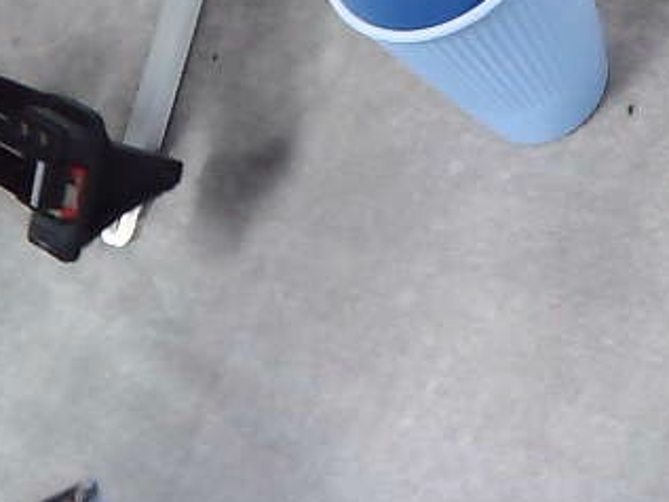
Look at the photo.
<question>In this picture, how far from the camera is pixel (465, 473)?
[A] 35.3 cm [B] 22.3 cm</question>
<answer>[A]</answer>
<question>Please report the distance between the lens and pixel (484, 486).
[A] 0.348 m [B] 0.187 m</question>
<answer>[A]</answer>
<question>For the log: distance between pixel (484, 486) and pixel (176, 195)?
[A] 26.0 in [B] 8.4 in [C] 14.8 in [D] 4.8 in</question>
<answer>[B]</answer>
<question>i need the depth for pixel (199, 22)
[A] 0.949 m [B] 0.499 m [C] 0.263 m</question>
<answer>[B]</answer>
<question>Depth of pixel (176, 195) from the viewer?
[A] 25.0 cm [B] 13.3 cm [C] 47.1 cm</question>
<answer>[C]</answer>
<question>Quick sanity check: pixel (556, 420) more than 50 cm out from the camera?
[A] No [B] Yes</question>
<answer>[A]</answer>
